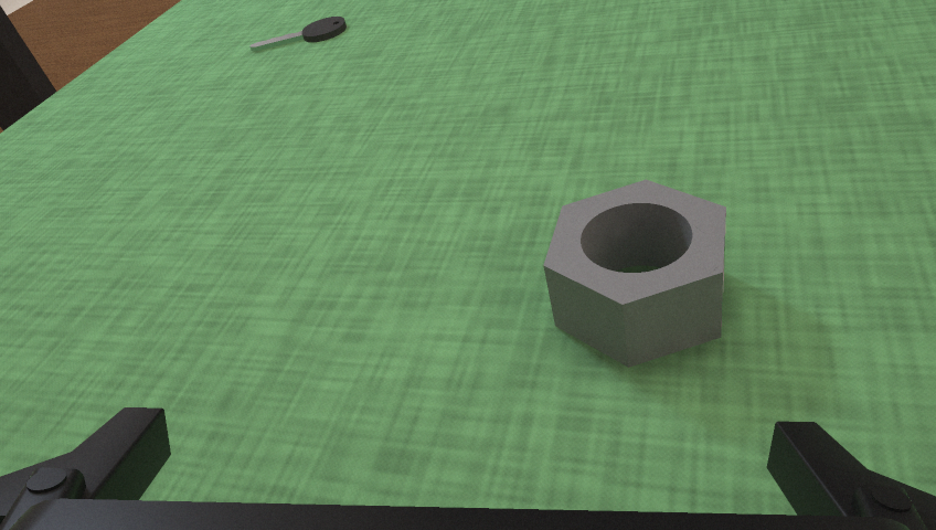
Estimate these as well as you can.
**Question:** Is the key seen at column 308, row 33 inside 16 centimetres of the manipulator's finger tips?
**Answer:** No

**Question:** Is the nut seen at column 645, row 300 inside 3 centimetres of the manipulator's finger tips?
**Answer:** No

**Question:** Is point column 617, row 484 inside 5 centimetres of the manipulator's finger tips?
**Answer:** Yes

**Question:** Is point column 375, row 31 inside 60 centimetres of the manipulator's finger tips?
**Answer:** Yes

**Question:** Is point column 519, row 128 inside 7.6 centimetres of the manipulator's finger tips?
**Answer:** No

